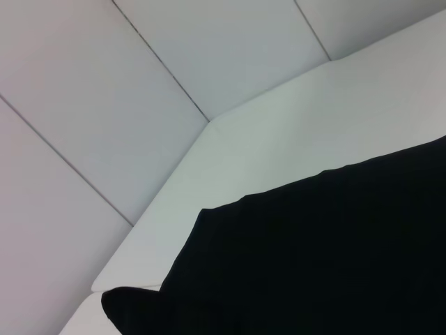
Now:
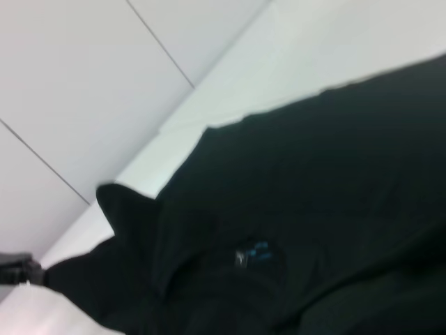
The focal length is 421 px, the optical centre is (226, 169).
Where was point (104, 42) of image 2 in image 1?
[19, 192]
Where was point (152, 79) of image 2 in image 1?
[79, 223]
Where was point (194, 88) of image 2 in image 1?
[130, 224]
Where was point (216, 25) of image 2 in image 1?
[151, 151]
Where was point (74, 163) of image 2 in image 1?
out of view
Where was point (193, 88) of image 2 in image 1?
[129, 223]
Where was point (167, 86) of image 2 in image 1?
[98, 227]
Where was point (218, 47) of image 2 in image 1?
[155, 174]
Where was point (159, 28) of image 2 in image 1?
[85, 165]
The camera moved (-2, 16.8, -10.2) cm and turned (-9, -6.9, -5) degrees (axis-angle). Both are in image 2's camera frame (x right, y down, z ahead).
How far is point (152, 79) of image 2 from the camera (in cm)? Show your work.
Same point in image 1: (79, 223)
Lens distortion: small
Corrected for the turn = (79, 223) rotated by (9, 6.9, 5) degrees = (133, 146)
Shift in y = 146 - 79 = 67 px
Pixels from centre = 146 - 169 = -23 px
Depth = (focal length × move down - pixels from centre × move ahead) / shift = (421 × 16.8 - (-23) × (-10.2)) / 67 = (7072.8 - 234.6) / 67 = 6838.2 / 67 = 102.1 cm
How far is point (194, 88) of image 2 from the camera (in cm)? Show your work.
Same point in image 1: (130, 224)
Lens distortion: small
Corrected for the turn = (130, 224) rotated by (9, 6.9, 5) degrees = (181, 151)
Shift in y = 151 - 88 = 63 px
Pixels from centre = 151 - 169 = -18 px
Depth = (focal length × move down - pixels from centre × move ahead) / shift = (421 × 16.8 - (-18) × (-10.2)) / 63 = (7072.8 - 183.6) / 63 = 6889.2 / 63 = 109.4 cm
